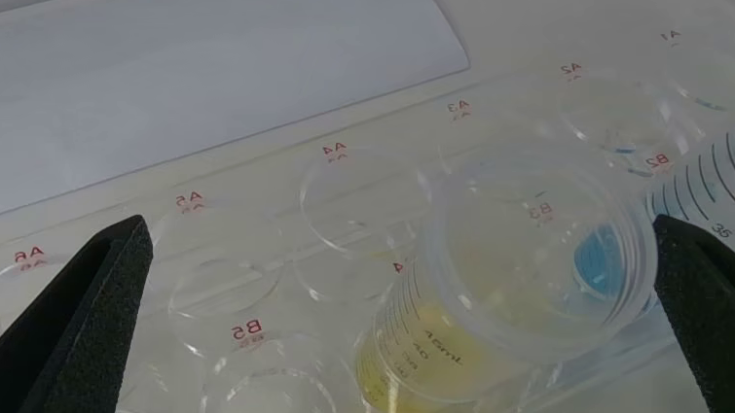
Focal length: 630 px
What's the as-the-crow-flies distance from the surface at (720, 24) to the surface at (235, 340)?
Options: 0.54 m | 1.03 m | 0.28 m

0.28 m

between the surface at (693, 171) and the surface at (235, 340) which is further from camera
Options: the surface at (693, 171) | the surface at (235, 340)

the surface at (235, 340)

closest to cam between the surface at (723, 307) and the surface at (196, 378)?
Options: the surface at (723, 307) | the surface at (196, 378)

the surface at (723, 307)

Is the surface at (21, 1) more distant from the camera than 0.1 m?
Options: Yes | No

Yes

